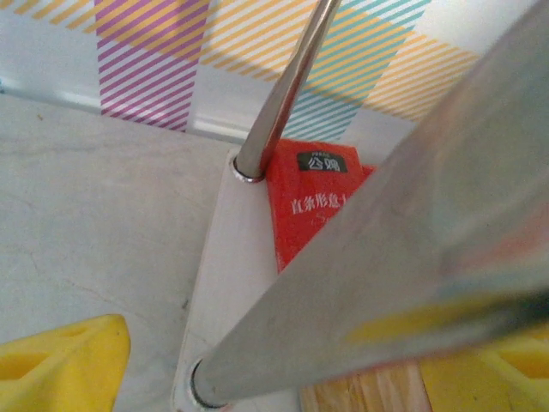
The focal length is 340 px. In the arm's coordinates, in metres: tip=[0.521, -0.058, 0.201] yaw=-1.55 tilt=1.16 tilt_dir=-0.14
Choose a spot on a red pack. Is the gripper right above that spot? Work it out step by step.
Red pack: at (313, 176)
Going straight down, the gripper lands at: (210, 392)
Offset right in the image ~ 0.058 m
Offset up in the image ~ 0.141 m
Image right, in the arm's axes = (cos(yaw), sin(yaw)) = (cos(-1.55), sin(-1.55)) = (0.021, -1.000)
Image up, in the arm's axes = (-sin(yaw), cos(yaw)) = (1.000, 0.021)
Move = offset right * image right + offset up * image up = 0.058 * (0.021, -1.000) + 0.141 * (1.000, 0.021) = (0.142, -0.055) m
Target = tip + move = (0.521, -0.058) + (0.142, -0.055) = (0.663, -0.113) m
Distance to move = sqrt(0.142**2 + (-0.055)**2) = 0.152 m
Lined up (within 0.02 m)? 0.152 >= 0.02, so no
